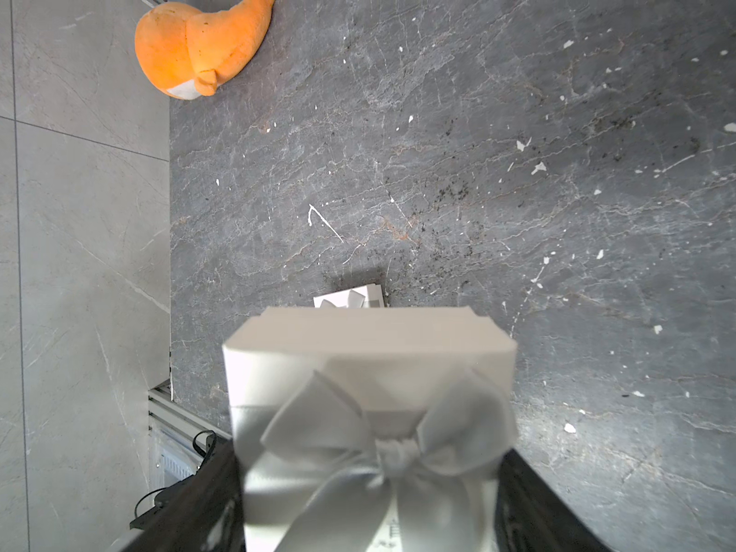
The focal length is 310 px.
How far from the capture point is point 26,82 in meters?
0.48

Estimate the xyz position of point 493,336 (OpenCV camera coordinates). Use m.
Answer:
(0.035, 0.015, 0.084)

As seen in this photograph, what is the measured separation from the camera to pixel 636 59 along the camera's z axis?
22.2 cm

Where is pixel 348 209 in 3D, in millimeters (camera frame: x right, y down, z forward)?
(-22, -73, 363)

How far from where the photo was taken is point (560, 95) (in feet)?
0.81

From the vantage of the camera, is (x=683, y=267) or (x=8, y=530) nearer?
(x=683, y=267)

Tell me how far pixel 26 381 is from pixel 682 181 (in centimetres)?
84.4

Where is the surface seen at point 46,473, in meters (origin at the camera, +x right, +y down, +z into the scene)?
(-0.538, 0.309, 0.527)

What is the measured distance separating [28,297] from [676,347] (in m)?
0.81

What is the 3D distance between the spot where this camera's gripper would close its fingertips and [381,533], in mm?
21

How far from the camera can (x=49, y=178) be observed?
507 millimetres

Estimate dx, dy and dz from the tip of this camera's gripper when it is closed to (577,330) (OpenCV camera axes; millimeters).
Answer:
(168, -10, 152)

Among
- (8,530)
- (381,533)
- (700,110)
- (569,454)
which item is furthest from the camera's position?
(8,530)

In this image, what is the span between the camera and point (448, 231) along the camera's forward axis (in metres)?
0.30

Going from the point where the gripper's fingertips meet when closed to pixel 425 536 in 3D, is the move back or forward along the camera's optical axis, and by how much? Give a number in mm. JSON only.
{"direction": "back", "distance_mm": 17}

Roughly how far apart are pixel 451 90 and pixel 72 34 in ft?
2.10

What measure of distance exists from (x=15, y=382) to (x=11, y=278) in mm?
151

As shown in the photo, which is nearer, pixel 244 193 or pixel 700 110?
pixel 700 110

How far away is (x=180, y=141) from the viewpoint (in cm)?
54.7

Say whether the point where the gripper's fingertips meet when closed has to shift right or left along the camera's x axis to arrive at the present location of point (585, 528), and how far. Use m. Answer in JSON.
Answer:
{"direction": "right", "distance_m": 0.044}

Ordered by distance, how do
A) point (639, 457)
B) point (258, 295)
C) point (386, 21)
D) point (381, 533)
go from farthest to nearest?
point (258, 295) > point (386, 21) > point (639, 457) > point (381, 533)

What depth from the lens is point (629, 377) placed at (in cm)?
23.1

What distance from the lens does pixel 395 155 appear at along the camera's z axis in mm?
328

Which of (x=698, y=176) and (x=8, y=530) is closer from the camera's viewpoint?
(x=698, y=176)

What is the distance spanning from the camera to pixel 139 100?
59.7 cm

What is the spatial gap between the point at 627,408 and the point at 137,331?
761mm

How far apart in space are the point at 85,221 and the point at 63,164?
0.09 meters
